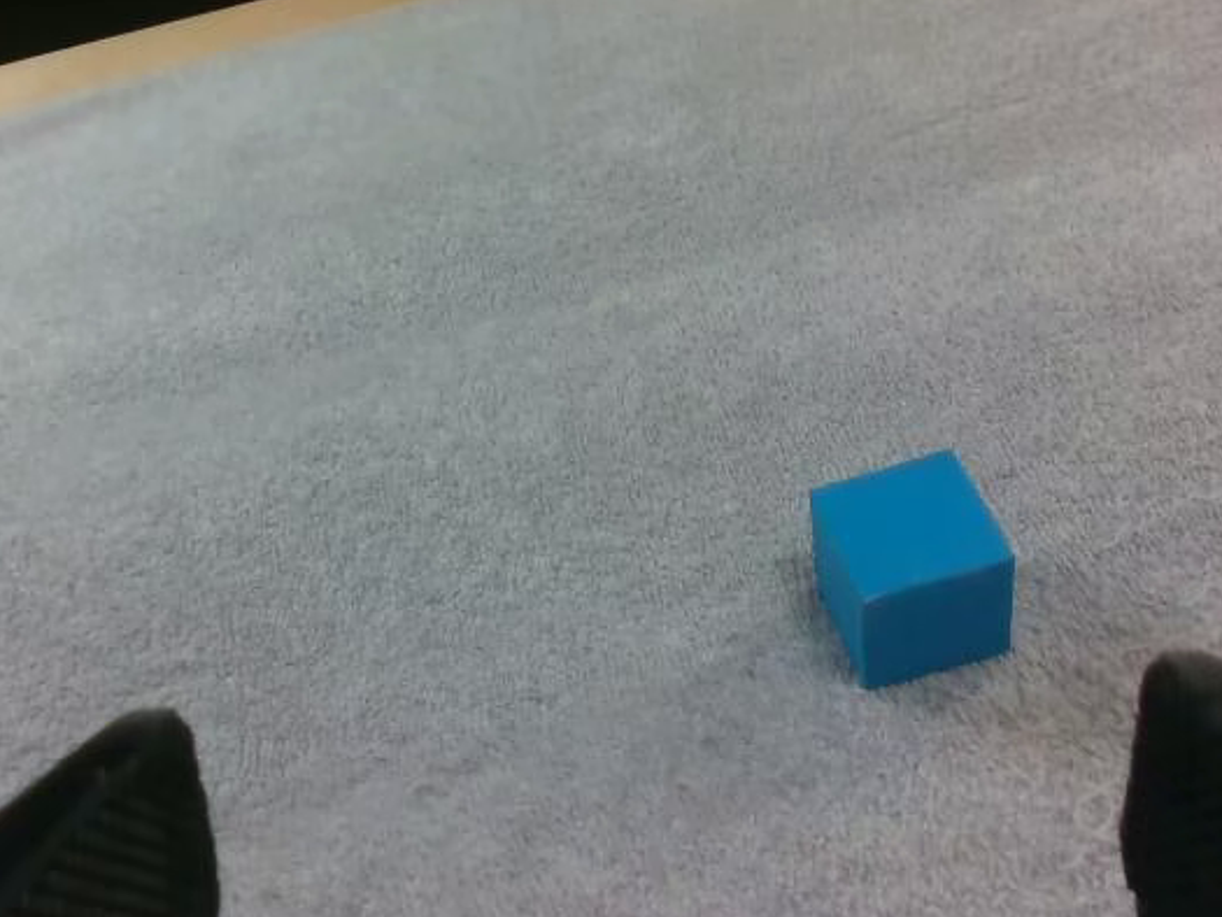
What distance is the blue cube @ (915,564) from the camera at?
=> 30.5 cm
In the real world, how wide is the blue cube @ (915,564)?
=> 4.6 cm
